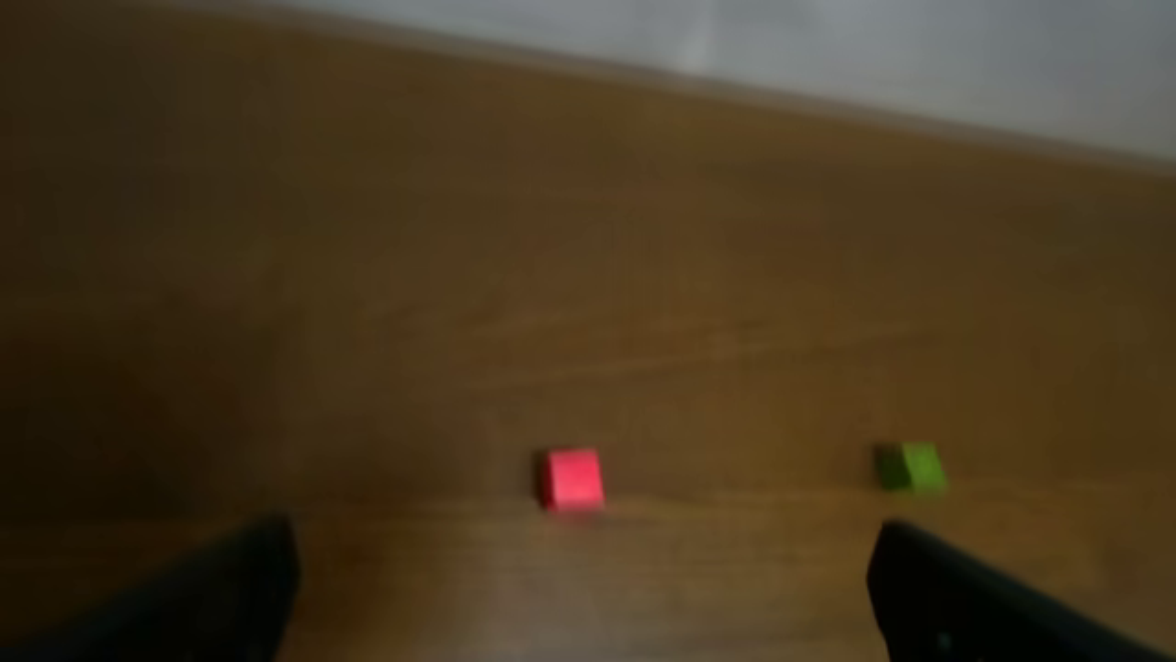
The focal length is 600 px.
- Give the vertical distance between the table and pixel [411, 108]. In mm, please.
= 0
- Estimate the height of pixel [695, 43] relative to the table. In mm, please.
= 32
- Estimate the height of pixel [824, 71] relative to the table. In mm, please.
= 31
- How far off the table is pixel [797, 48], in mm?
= 47
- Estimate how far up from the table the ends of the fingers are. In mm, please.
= 232
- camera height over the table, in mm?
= 330
